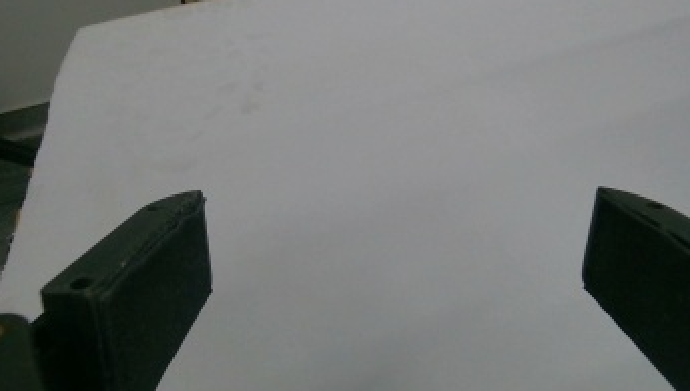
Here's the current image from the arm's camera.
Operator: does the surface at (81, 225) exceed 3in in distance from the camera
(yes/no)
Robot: yes
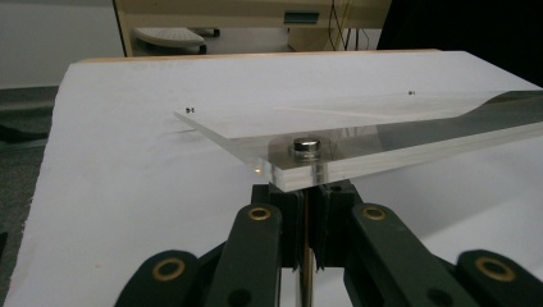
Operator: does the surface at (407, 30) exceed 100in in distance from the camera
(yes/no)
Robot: no
